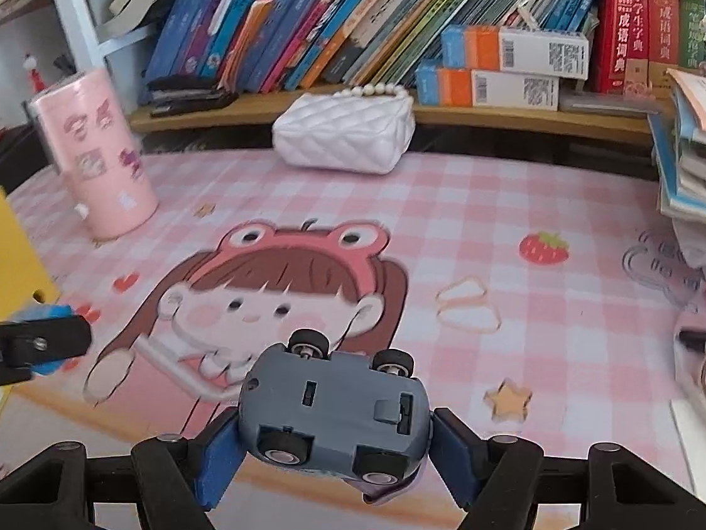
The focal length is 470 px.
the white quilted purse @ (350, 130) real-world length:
13.1 centimeters
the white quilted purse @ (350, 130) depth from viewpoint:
38.5 centimeters
